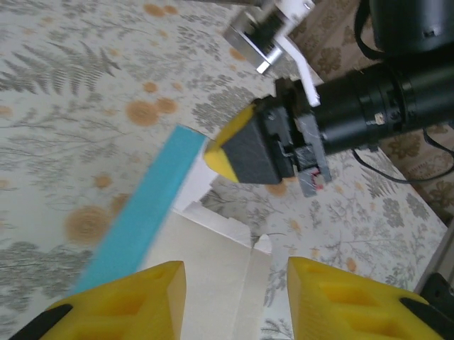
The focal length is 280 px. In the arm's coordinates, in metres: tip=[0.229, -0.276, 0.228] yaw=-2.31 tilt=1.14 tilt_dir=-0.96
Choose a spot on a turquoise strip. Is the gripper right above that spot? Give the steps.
Turquoise strip: pixel (117, 258)
Where the gripper would land: (133, 334)
Offset right in the picture: about -0.035 m
Offset up in the picture: about 0.018 m
Picture right, in the arm's axes = (cos(yaw), sin(yaw)) = (cos(-2.31), sin(-2.31)) = (-0.674, -0.739)
Picture up, in the arm's axes = (-sin(yaw), cos(yaw)) = (0.739, -0.674)
Move = offset right * picture right + offset up * picture up = -0.035 * (-0.674, -0.739) + 0.018 * (0.739, -0.674) = (0.037, 0.014) m
Goal = tip + move = (0.229, -0.276) + (0.037, 0.014) = (0.266, -0.262) m
Length of the move = sqrt(0.037^2 + 0.014^2) = 0.040 m
Lined up (within 0.02 m)? 0.040 >= 0.02, so no
